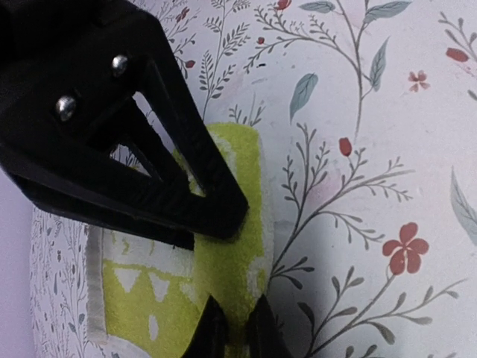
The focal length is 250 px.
Question: Which way, and how far, should the hand shift sideways to be centered on the towel @ [150, 287]?
(A) 4.8 cm to the left
(B) 4.8 cm to the right
Answer: (A) 4.8 cm to the left

